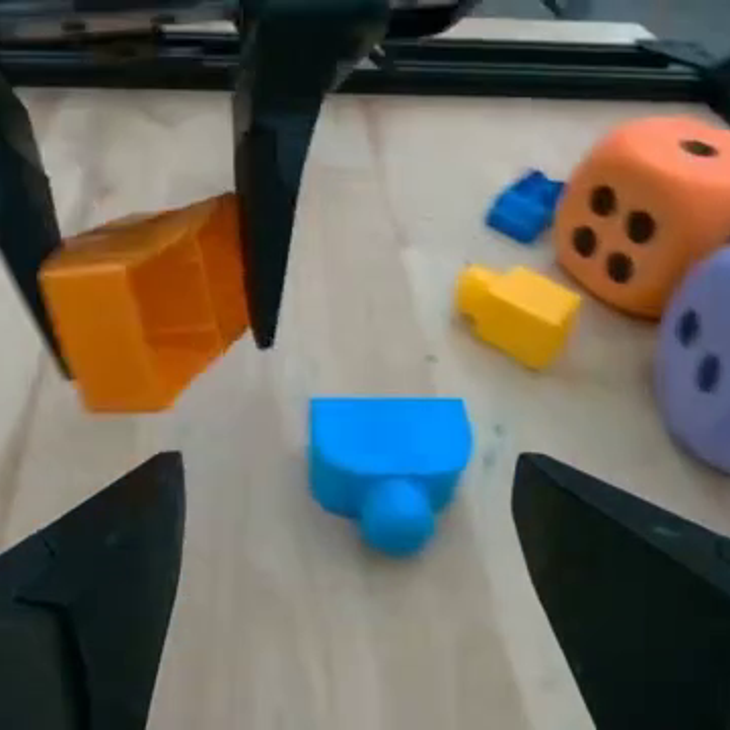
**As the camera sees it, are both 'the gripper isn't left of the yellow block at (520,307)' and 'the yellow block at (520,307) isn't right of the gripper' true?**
no

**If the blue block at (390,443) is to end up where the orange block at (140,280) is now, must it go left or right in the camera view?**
left

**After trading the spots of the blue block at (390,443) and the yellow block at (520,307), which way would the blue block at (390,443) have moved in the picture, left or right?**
right

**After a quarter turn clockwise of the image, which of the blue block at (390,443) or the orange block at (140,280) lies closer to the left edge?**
the blue block

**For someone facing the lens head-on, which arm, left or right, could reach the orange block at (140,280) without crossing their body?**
right

